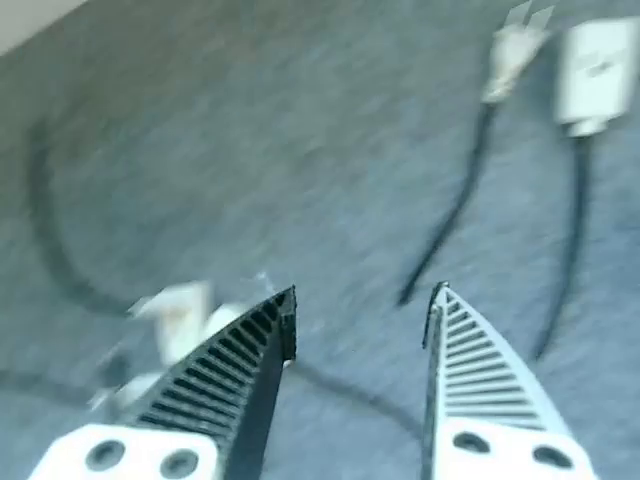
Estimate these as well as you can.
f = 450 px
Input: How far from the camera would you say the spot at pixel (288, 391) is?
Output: Approx. 29.8 cm
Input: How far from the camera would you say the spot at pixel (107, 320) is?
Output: Approx. 34.2 cm
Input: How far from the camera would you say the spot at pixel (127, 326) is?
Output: Approx. 33.7 cm
